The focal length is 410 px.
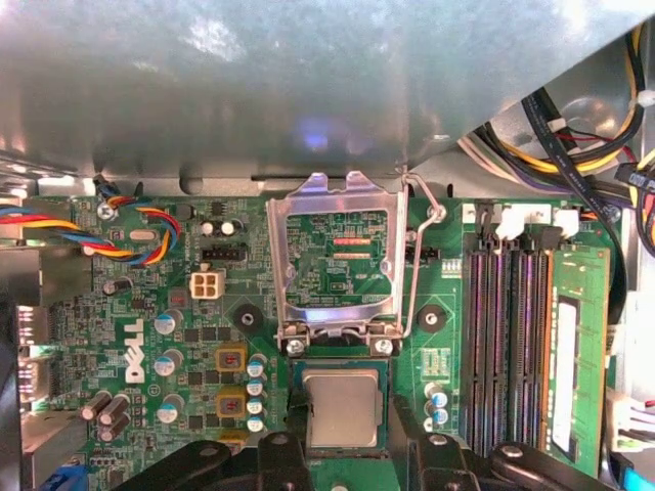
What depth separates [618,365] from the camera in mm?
182

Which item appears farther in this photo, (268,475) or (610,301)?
(610,301)

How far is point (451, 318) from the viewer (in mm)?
169

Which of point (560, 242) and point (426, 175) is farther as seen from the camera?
point (426, 175)

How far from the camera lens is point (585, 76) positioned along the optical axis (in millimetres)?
176

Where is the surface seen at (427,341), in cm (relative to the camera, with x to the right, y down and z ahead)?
(4.2, 3.8, 16.9)

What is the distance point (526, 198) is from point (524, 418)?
91 millimetres

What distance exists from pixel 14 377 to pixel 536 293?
17.9cm

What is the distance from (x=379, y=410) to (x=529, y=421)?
0.063m

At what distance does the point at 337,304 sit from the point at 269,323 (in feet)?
0.095

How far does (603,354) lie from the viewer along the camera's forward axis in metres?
0.132

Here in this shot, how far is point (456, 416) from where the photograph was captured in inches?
6.74

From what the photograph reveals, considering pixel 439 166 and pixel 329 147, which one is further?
pixel 439 166

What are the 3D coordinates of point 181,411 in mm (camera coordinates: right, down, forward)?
(-61, 67, 167)

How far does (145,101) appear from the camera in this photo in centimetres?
7.0

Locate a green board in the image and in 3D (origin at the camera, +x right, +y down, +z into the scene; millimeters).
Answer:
[450, 359], at (52, 46, 170)

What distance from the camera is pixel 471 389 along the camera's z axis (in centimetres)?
16.6

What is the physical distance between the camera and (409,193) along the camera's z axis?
17.4 cm
